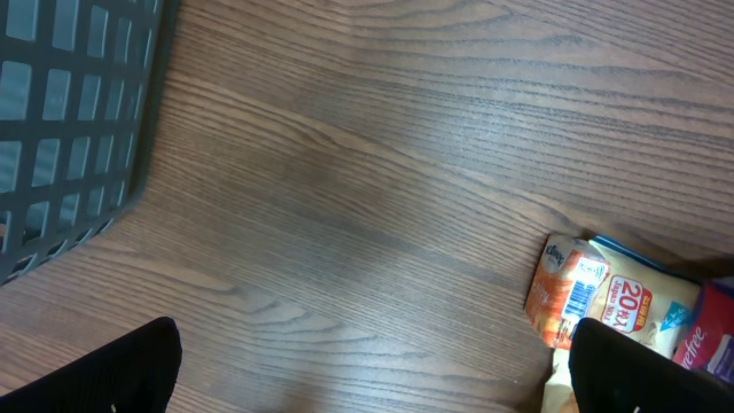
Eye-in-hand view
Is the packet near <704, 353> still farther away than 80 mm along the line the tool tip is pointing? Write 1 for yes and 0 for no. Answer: 1
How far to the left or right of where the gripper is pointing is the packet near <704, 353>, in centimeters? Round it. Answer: Right 23 cm
